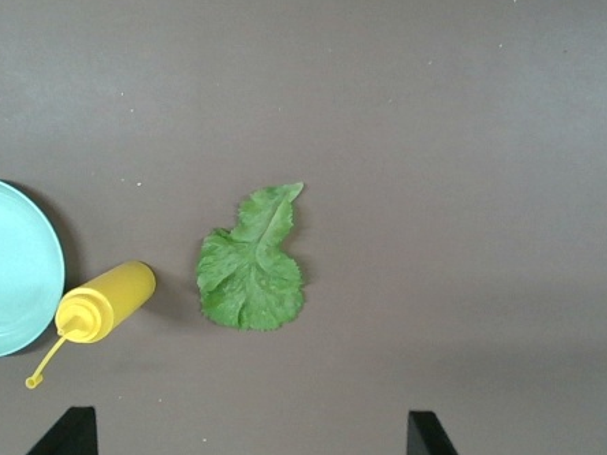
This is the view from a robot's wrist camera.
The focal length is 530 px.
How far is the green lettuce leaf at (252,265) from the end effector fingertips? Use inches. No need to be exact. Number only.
16
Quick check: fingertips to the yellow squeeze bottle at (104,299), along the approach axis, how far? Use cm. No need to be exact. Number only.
27
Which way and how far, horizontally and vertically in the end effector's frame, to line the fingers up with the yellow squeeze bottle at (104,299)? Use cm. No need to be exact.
14 left, 3 down
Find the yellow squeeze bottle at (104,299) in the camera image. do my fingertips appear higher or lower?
lower
